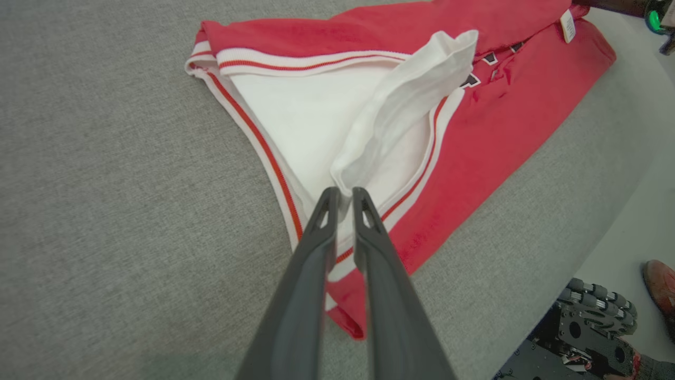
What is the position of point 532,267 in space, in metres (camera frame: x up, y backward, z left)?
(-0.066, -0.193, -0.152)

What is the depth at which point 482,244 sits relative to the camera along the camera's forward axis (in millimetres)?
180

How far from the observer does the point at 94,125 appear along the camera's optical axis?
0.457 feet

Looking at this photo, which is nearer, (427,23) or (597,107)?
(427,23)

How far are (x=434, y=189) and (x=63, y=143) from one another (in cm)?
21.5

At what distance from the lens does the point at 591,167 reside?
241mm

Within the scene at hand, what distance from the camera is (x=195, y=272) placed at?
5.11 inches

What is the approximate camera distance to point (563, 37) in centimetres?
26.9

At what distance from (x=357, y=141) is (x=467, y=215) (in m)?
0.095

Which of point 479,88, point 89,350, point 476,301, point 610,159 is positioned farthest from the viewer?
point 610,159

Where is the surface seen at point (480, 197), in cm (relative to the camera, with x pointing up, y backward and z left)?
(-1.1, -17.6, -10.0)

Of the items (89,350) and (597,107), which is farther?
(597,107)

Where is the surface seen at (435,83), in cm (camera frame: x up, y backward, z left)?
(6.1, -15.9, -6.2)

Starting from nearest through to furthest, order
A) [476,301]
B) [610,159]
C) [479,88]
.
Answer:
[476,301]
[479,88]
[610,159]

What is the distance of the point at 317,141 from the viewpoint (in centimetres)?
14.9

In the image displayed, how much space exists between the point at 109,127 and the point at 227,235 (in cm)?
9.1

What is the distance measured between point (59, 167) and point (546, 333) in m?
0.597

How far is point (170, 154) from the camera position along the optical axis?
0.470 feet

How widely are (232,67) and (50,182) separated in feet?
0.370

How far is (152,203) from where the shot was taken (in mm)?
134

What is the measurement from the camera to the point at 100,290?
11.8cm

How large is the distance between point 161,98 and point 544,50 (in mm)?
339

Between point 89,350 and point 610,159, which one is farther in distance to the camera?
point 610,159
